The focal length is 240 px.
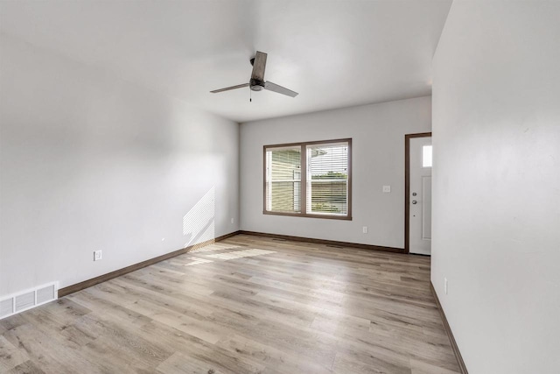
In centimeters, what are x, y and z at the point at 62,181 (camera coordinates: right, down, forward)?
(-247, -6, 270)

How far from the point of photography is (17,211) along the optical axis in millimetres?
2371

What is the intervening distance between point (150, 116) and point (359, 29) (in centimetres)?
315

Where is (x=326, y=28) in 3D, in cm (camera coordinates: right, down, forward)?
(44, -148, 222)

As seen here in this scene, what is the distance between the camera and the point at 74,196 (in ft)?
9.20

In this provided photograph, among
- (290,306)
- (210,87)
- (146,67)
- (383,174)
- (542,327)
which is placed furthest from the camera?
(383,174)

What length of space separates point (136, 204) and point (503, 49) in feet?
13.2

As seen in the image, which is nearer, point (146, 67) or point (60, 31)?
point (60, 31)

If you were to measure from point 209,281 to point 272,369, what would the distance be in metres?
1.69

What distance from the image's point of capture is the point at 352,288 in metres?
2.83

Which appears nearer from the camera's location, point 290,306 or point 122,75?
point 290,306

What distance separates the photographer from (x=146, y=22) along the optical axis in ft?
7.10

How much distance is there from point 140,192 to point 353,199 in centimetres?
369

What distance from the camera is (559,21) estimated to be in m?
0.69

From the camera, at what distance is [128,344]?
73.9 inches

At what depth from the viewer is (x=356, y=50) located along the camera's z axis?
8.54 feet

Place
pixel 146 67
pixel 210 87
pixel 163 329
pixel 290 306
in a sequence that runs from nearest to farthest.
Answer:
pixel 163 329
pixel 290 306
pixel 146 67
pixel 210 87

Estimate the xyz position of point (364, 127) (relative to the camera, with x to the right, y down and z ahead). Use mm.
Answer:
(1598, -1126, 4488)

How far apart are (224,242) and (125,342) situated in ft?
10.6

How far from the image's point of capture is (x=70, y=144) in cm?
276

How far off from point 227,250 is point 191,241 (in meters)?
0.72

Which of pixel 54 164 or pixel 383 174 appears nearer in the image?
pixel 54 164

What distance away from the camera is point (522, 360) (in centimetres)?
85
